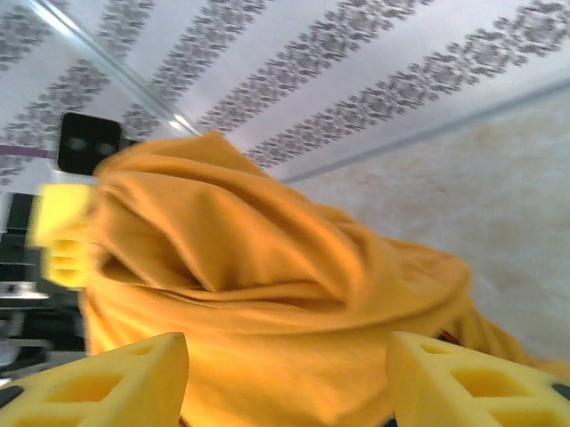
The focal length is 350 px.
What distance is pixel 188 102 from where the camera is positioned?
81.1cm

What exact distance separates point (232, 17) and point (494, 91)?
1.382 ft

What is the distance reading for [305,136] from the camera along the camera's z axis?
0.74 metres

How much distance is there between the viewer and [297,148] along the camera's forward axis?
782 millimetres

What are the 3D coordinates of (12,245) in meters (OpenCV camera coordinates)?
(-0.160, 0.016, 0.203)

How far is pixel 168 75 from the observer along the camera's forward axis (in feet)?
2.48

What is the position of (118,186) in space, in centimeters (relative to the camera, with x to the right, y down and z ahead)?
(-7.7, -1.4, 16.1)

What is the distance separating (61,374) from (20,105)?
2.653 ft

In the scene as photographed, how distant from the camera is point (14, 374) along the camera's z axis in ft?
0.85

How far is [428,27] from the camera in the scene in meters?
0.46

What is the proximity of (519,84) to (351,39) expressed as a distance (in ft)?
0.79

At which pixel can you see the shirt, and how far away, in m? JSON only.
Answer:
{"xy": [267, 285], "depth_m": 0.166}

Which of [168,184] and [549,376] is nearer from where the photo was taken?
[549,376]

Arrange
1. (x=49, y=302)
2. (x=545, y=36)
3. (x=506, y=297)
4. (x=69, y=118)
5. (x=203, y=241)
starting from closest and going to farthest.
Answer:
(x=203, y=241) < (x=49, y=302) < (x=69, y=118) < (x=506, y=297) < (x=545, y=36)

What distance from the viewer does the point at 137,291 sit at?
16.3cm

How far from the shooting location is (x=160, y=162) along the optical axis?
0.574 ft

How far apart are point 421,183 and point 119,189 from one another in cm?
43.8

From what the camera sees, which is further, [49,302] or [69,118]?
[69,118]
